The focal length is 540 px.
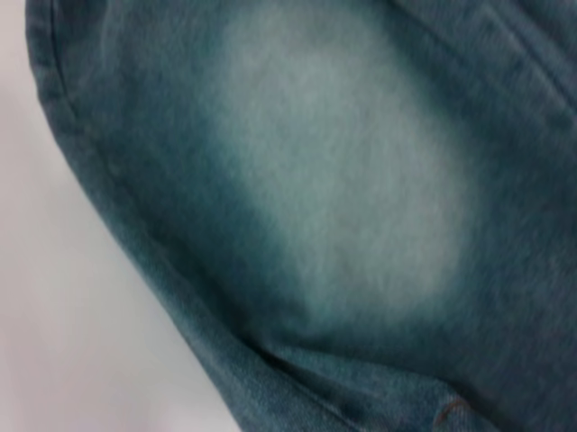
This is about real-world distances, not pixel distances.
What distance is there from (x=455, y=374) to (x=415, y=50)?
14.2cm

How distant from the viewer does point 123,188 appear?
27.6cm

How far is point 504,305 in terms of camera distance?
0.213m

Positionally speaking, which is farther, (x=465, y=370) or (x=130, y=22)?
(x=130, y=22)

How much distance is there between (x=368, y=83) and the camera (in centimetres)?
25.1

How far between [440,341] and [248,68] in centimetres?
15.7

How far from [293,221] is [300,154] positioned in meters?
0.032

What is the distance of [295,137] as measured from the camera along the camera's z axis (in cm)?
25.4

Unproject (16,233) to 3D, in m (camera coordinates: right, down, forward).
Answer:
(-0.145, 0.008, 0.288)

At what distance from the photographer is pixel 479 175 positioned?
0.228 m

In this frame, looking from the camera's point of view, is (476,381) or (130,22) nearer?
(476,381)

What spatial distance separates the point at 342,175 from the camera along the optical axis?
24.3cm

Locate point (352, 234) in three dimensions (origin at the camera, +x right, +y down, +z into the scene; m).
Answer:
(0.025, 0.007, 0.235)

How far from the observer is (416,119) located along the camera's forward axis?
0.789ft

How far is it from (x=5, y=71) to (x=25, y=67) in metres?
0.015

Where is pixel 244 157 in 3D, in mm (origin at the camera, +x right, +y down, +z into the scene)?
(-24, -29, 259)

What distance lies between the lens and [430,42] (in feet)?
0.821

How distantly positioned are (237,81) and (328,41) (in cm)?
4.8

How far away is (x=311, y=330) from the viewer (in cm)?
22.9

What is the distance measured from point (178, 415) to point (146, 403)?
0.016 metres
